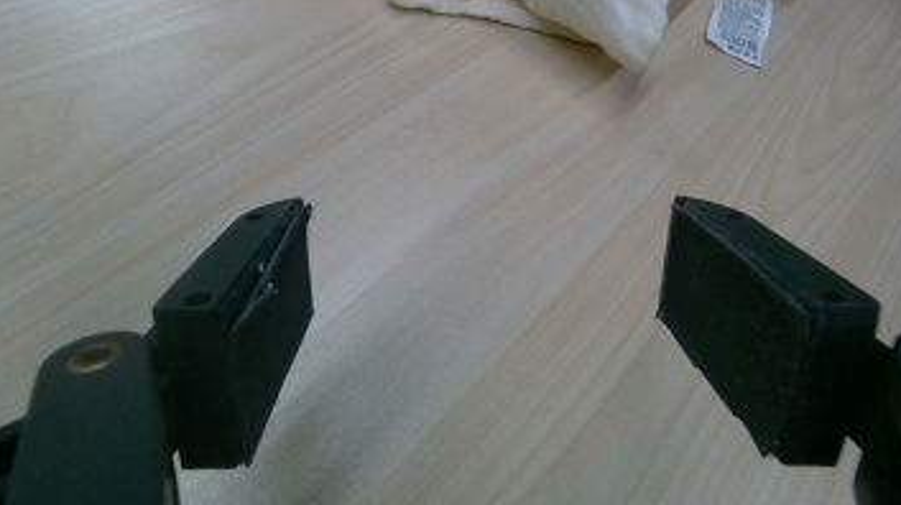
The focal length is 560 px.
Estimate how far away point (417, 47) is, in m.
0.213
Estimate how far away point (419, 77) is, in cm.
20.4
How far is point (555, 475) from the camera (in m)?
0.137
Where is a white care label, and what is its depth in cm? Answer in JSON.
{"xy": [738, 24], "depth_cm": 26.6}
